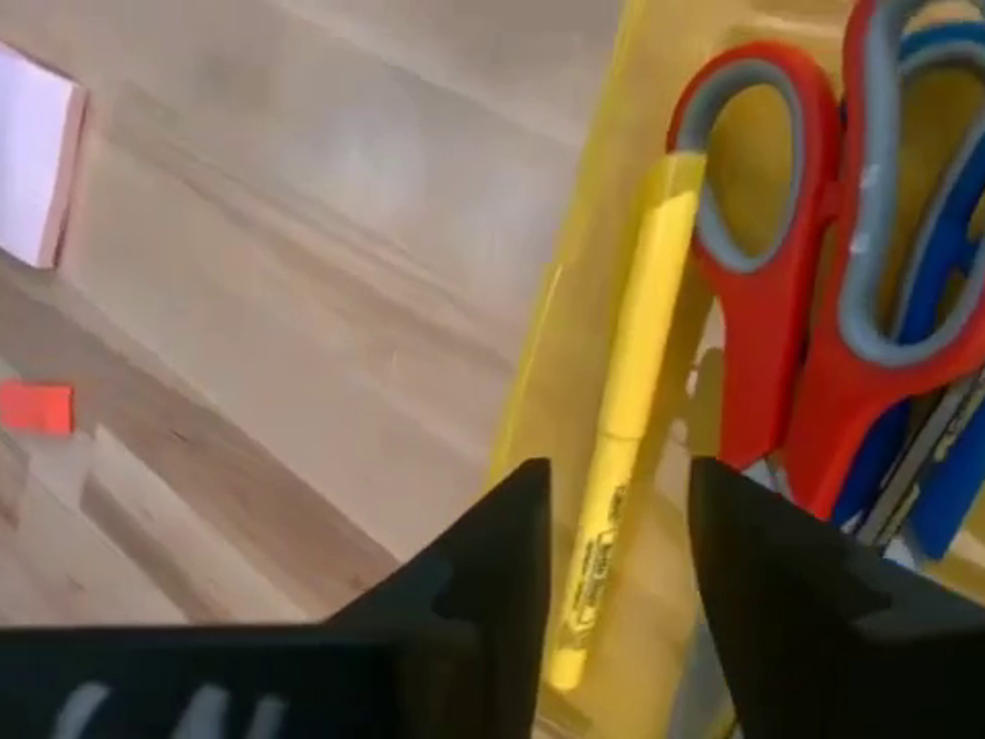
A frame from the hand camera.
### Suppose a pointer is wrongly resting on the yellow marker at 618,419 instead of the red-handled scissors at 797,308. To fix it, should it slide left or right in the picture?
right

### Does moving the yellow marker at 618,419 a short way to the left in the image take it farther from the red-handled scissors at 797,308?
yes

